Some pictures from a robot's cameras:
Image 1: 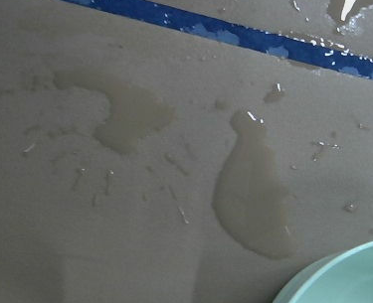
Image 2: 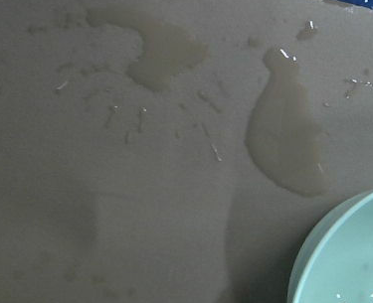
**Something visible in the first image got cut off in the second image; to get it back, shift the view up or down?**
up

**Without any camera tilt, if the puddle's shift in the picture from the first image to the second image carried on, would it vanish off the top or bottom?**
top

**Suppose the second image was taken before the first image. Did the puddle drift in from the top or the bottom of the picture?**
the top

